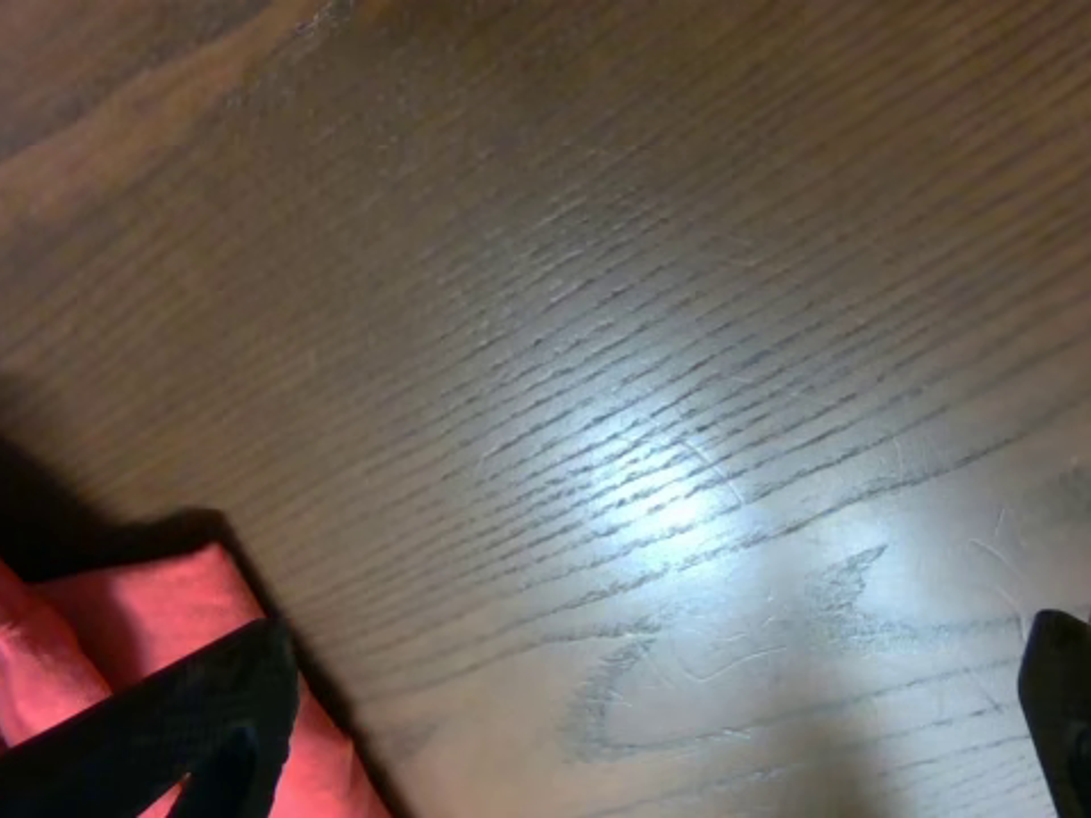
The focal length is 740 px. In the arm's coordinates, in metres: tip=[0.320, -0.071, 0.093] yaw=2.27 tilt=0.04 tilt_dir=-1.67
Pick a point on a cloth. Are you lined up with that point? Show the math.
Cloth: pixel (60, 639)
Going straight down, the gripper lands at: (666, 382)
Gap right in the picture ≈ -0.165 m
Gap up in the picture ≈ -0.068 m
Picture right, in the arm's axes = (cos(yaw), sin(yaw)) = (cos(2.27), sin(2.27)) = (-0.644, 0.765)
Picture up, in the arm's axes = (-sin(yaw), cos(yaw)) = (-0.765, -0.644)
Move = gap right · picture right + gap up · picture up = -0.165 · (-0.644, 0.765) + (-0.068) · (-0.765, -0.644) = (0.158, -0.082) m
New position = tip + move = (0.320, -0.071) + (0.158, -0.082) = (0.478, -0.153) m
Distance to move = √(0.158² + (-0.082)²) = 0.178 m
Lined up (within 0.02 m)? 0.178 ≥ 0.02, so no
